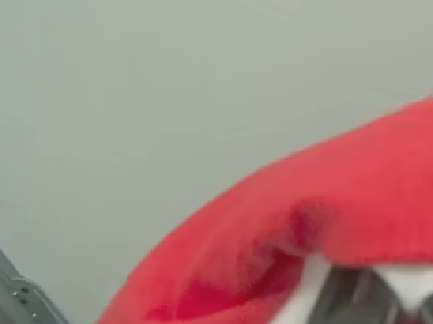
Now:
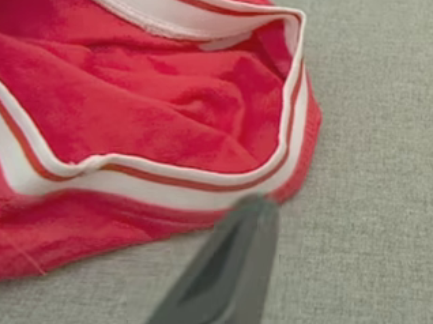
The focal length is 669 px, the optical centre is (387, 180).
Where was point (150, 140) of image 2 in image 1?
out of view
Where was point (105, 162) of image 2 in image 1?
out of view
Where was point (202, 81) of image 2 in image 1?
out of view
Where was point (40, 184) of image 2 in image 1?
out of view
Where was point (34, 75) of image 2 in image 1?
out of view
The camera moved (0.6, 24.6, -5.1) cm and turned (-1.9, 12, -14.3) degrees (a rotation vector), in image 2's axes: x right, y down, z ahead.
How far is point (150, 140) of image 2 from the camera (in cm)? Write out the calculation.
Match in image 1: out of view, so can't triangulate
Estimated depth ≈ 23.5 cm
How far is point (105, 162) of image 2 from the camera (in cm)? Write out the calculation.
Match in image 1: out of view, so can't triangulate
Estimated depth ≈ 21.0 cm
